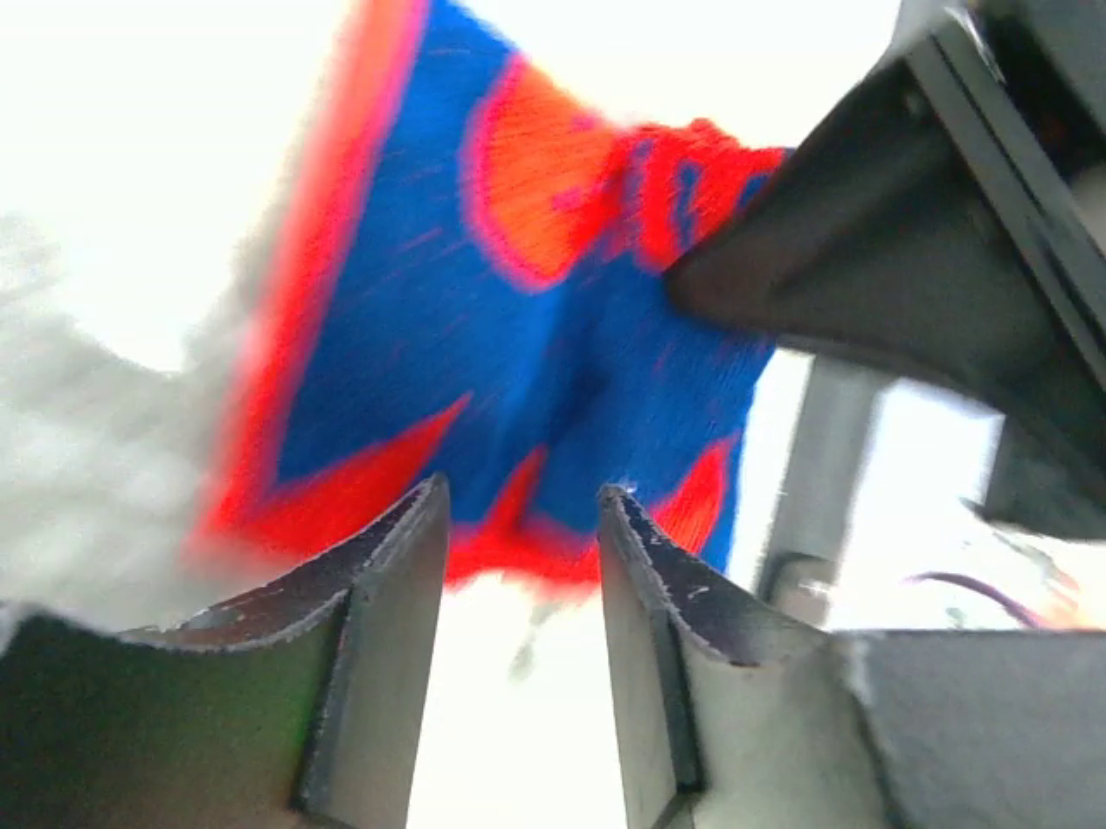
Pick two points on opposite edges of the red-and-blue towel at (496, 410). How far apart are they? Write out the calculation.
Real size ≈ 12.6 cm
Edges: (454, 580), (574, 101)
Size in the image = √((574 - 454)² + (580 - 101)²) = 494 px
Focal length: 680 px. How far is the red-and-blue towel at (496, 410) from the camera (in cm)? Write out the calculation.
Depth = focal length · real size / size in the image = 680 · 12.6 / 494 = 17.3 cm
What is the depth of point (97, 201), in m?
0.103
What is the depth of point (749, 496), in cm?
31.3
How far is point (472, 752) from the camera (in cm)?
19.9
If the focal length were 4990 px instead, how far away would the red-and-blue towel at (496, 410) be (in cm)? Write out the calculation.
Depth = focal length · real size / size in the image = 4990 · 12.6 / 494 = 127.3 cm
